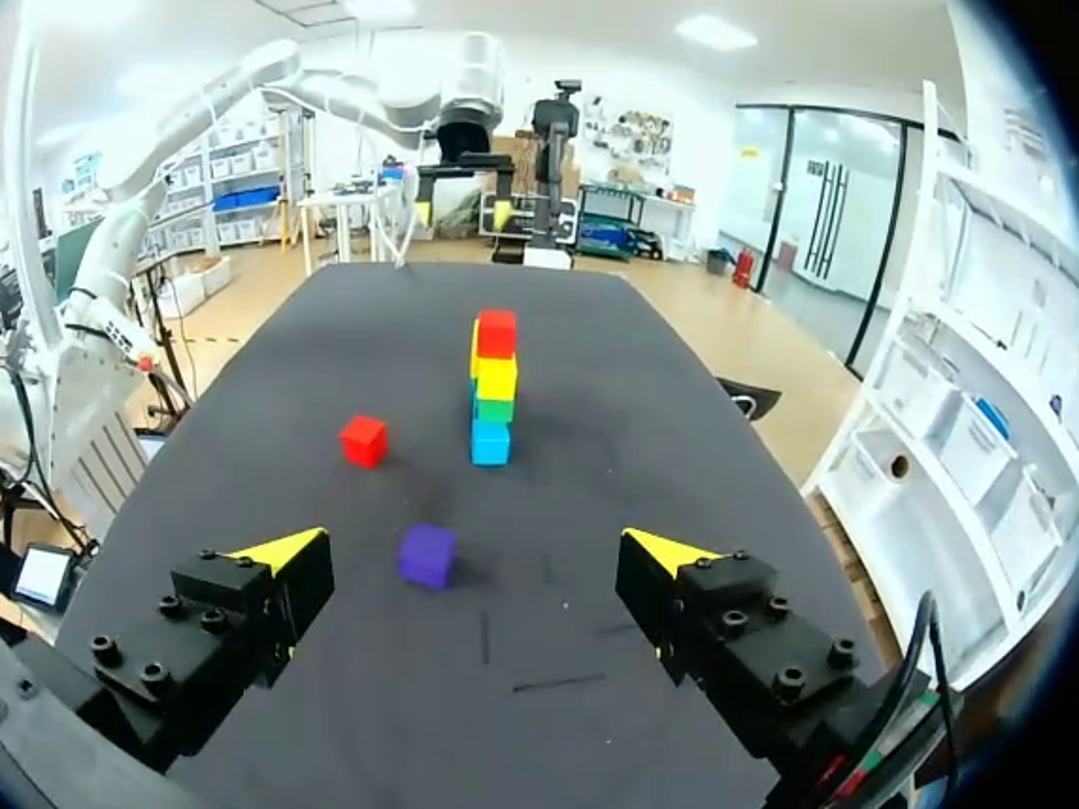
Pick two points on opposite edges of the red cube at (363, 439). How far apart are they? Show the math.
Real span ≈ 4.3 cm
Opposite edges: (363, 417), (363, 466)
Span in the image = 466 − 417 = 49 px
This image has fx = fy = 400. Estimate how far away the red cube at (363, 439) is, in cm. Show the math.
Distance = focal length × real span / span in the image = 400 × 4.3 / 49 = 35.1 cm
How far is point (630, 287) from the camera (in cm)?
79.7
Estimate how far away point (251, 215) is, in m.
3.993
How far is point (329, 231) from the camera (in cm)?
408.1
